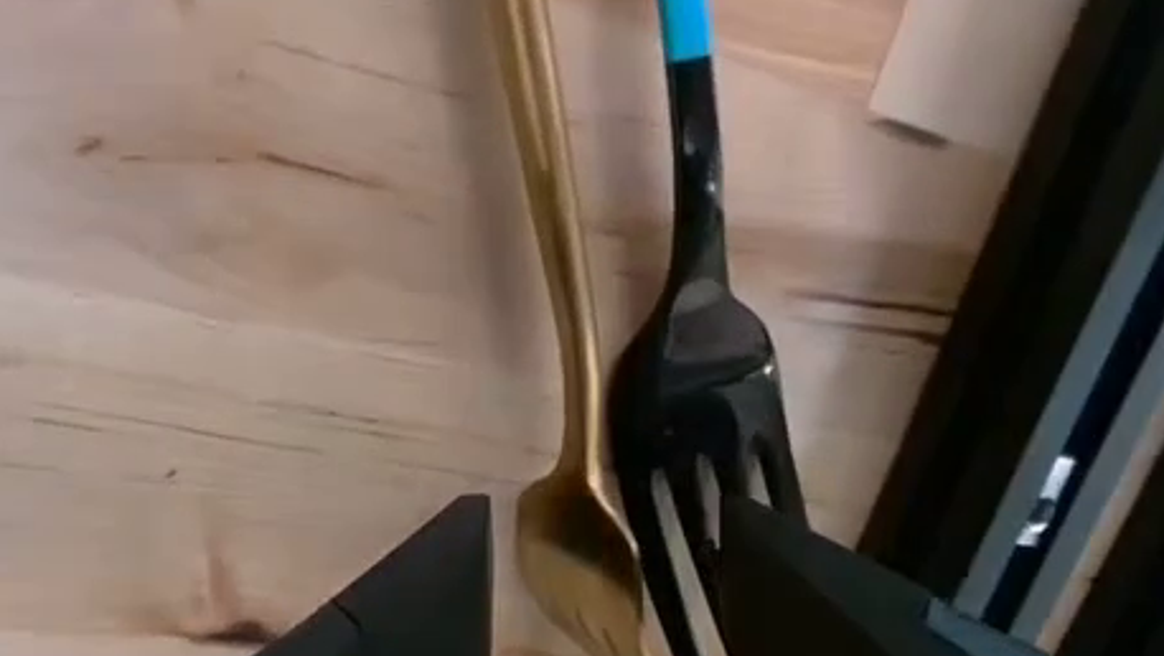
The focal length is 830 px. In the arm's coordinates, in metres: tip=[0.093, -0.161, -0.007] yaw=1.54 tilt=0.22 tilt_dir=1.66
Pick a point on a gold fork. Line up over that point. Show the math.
Gold fork: at (575, 540)
Where the gripper would land: (615, 520)
Offset right in the image ≈ -0.005 m
Offset up in the image ≈ -0.004 m
Image right, in the arm's axes = (cos(yaw), sin(yaw)) = (cos(1.54), sin(1.54)) = (0.031, 1.000)
Image up, in the arm's axes = (-sin(yaw), cos(yaw)) = (-1.000, 0.031)
Move = offset right × image right + offset up × image up = -0.005 × (0.031, 1.000) + (-0.004) × (-1.000, 0.031) = (0.004, -0.005) m
Target = tip + move = (0.093, -0.161) + (0.004, -0.005) = (0.097, -0.166) m
Distance to move = √(0.004² + (-0.005)²) = 0.006 m
Already lined up (within 0.02 m)? 0.006 < 0.02, so yes
